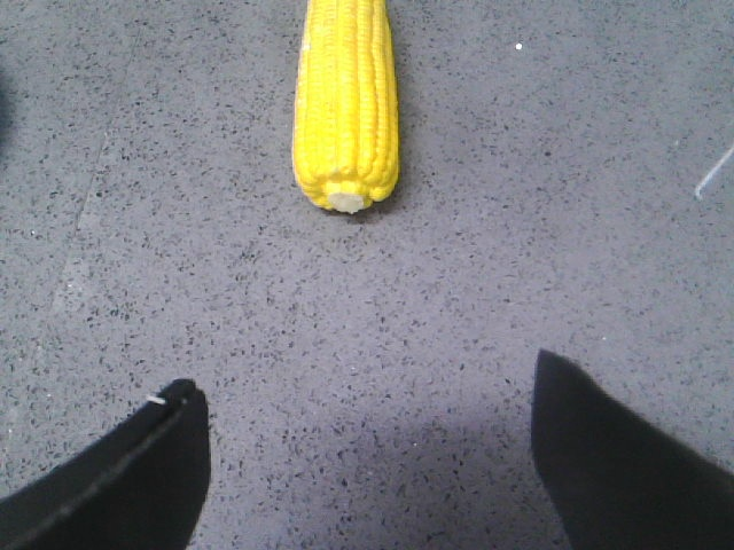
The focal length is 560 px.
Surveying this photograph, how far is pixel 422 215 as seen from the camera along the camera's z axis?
0.288 metres

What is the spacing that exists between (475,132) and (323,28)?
9.8 cm

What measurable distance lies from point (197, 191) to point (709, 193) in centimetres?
26.8

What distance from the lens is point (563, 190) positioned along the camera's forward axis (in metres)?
0.298

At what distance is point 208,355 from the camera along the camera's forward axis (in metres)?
0.249

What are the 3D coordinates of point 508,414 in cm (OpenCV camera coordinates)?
(6.2, 6.6, 24.4)

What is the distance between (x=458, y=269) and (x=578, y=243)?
6.4 centimetres

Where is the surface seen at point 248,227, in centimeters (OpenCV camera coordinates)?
(-5.7, -1.7, 28.0)

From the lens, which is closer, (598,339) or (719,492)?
(719,492)

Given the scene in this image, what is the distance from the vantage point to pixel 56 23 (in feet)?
1.110

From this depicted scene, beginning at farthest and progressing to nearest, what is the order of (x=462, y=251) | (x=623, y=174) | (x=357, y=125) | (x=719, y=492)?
(x=623, y=174)
(x=462, y=251)
(x=357, y=125)
(x=719, y=492)

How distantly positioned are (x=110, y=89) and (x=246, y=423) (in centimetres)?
20.3

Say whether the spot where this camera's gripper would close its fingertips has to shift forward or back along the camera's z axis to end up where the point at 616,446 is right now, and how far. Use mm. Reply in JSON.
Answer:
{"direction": "back", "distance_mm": 32}

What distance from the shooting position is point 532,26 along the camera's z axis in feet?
1.162

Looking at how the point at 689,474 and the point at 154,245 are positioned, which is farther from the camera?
the point at 154,245

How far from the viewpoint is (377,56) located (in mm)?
281

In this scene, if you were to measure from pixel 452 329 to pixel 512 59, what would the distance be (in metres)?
0.180

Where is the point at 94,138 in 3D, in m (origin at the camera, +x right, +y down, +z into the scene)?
(-0.142, -0.065, 0.301)

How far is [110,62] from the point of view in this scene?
1.069ft

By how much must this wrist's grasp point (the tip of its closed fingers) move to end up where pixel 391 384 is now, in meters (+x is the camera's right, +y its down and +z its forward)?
(0.009, 0.022, 0.131)

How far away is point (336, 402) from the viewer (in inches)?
9.55

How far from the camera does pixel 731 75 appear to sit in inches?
13.47

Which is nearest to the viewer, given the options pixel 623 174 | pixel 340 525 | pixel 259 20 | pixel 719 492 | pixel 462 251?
pixel 719 492

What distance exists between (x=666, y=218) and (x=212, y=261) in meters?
0.230

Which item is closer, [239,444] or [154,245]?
[239,444]

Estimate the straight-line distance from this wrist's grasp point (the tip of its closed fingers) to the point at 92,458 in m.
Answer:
0.054

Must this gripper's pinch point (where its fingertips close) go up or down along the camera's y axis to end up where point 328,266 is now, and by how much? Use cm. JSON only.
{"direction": "up", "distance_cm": 3.0}
